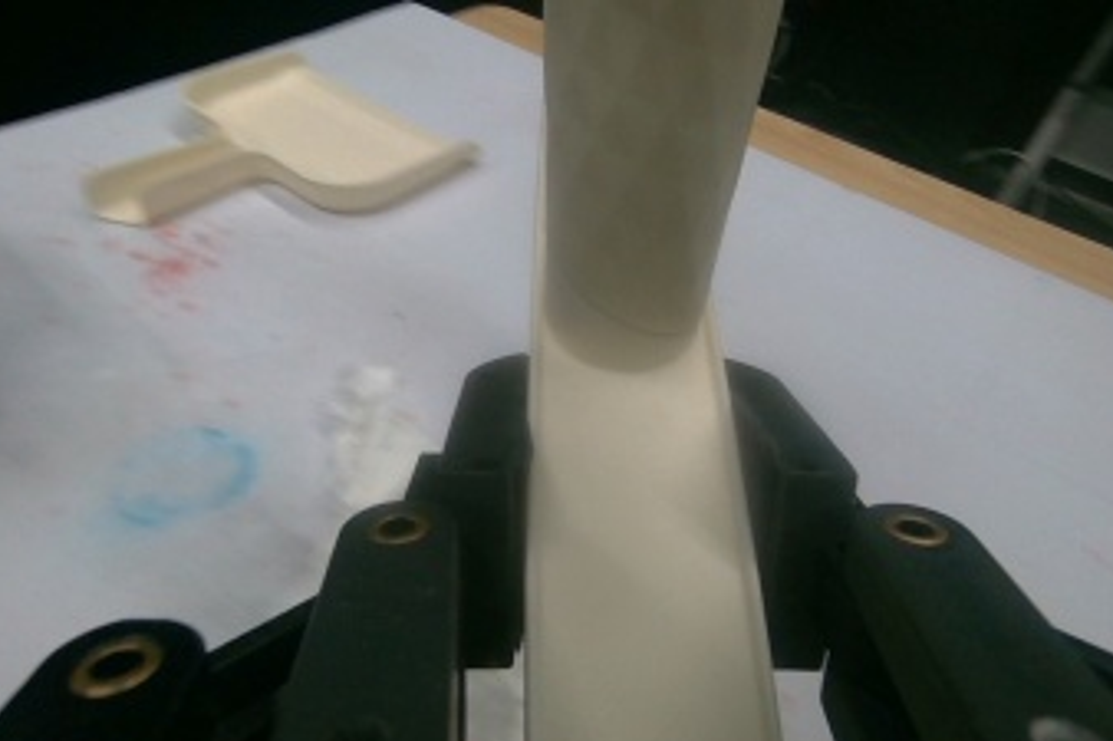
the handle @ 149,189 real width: 1.2 in
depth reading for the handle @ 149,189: 13.9 in
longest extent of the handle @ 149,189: 3.3 in
